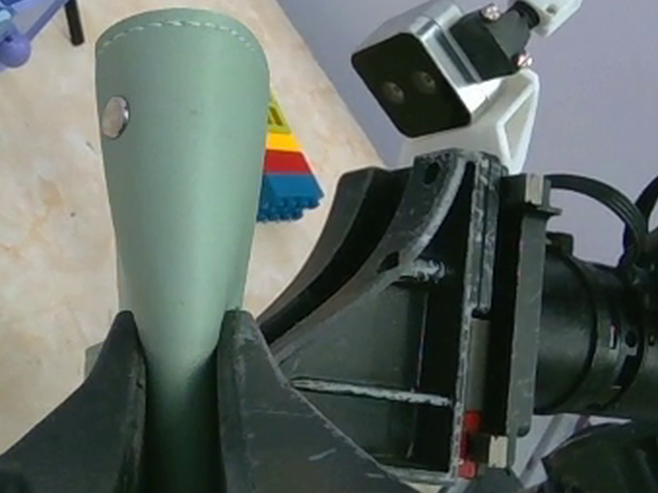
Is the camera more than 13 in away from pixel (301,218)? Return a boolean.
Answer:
True
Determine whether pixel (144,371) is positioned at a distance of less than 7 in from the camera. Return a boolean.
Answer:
True
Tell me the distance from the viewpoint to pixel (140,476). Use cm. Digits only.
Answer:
8.7
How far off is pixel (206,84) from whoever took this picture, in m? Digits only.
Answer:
0.130
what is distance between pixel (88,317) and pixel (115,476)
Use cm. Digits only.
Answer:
36.0
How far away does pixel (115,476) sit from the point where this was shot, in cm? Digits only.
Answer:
7.7
